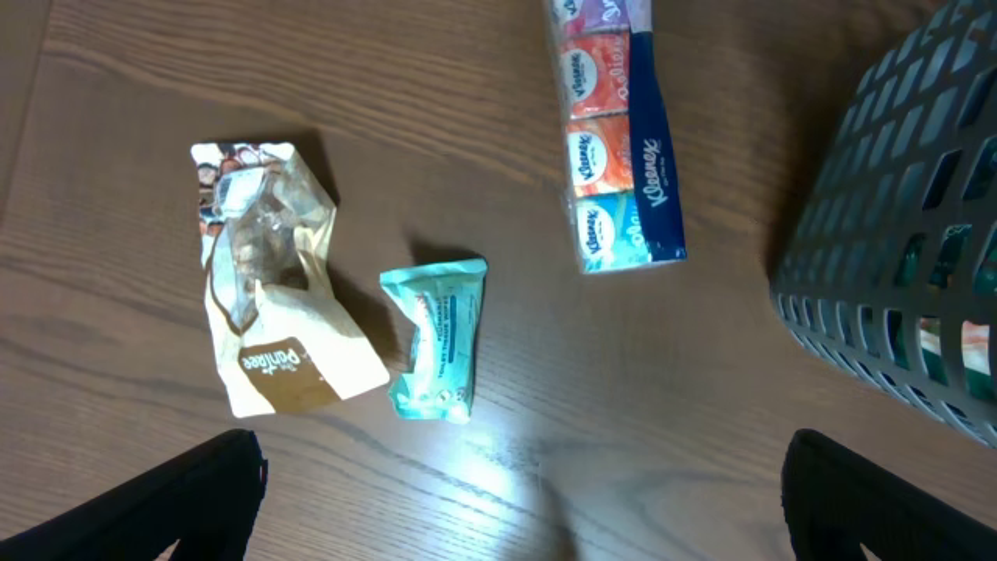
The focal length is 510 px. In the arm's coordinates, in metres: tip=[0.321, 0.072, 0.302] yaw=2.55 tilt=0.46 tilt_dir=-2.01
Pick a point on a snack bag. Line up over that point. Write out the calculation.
Snack bag: pixel (296, 357)
Where the gripper would land: (527, 322)
Gap right in the image ≈ -0.172 m
Gap up in the image ≈ -0.026 m
Image right, in the arm's axes = (cos(yaw), sin(yaw)) = (cos(2.55), sin(2.55)) = (-0.830, 0.558)
Image up, in the arm's axes = (-sin(yaw), cos(yaw)) = (-0.558, -0.830)
Move = gap right × image right + gap up × image up = -0.172 × (-0.830, 0.558) + (-0.026) × (-0.558, -0.830) = (0.157, -0.074) m
Goal = tip + move = (0.321, 0.072) + (0.157, -0.074) = (0.478, -0.002) m
Distance to move = √(0.157² + (-0.074)²) = 0.174 m
Lined up already (within 0.02 m)? 0.174 ≥ 0.02, so no
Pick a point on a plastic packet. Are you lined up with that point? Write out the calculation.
Plastic packet: pixel (625, 211)
Where the gripper would land: (527, 322)
Gap right in the image ≈ 0.067 m
Gap up in the image ≈ 0.082 m
Image right, in the arm's axes = (cos(yaw), sin(yaw)) = (cos(2.55), sin(2.55)) = (-0.830, 0.558)
Image up, in the arm's axes = (-sin(yaw), cos(yaw)) = (-0.558, -0.830)
Move = gap right × image right + gap up × image up = 0.067 × (-0.830, 0.558) + 0.082 × (-0.558, -0.830) = (-0.101, -0.031) m
Goal = tip + move = (0.321, 0.072) + (-0.101, -0.031) = (0.220, 0.041) m
Distance to move = √((-0.101)² + (-0.031)²) = 0.106 m
Lined up (within 0.02 m)? 0.106 ≥ 0.02, so no
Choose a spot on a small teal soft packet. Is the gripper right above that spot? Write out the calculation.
Small teal soft packet: pixel (433, 290)
Where the gripper would land: (527, 322)
Gap right in the image ≈ -0.068 m
Gap up in the image ≈ 0.026 m
Image right, in the arm's axes = (cos(yaw), sin(yaw)) = (cos(2.55), sin(2.55)) = (-0.830, 0.558)
Image up, in the arm's axes = (-sin(yaw), cos(yaw)) = (-0.558, -0.830)
Move = gap right × image right + gap up × image up = -0.068 × (-0.830, 0.558) + 0.026 × (-0.558, -0.830) = (0.042, -0.060) m
Goal = tip + move = (0.321, 0.072) + (0.042, -0.060) = (0.363, 0.012) m
Distance to move = √(0.042² + (-0.060)²) = 0.073 m
Lined up (within 0.02 m)? 0.073 ≥ 0.02, so no
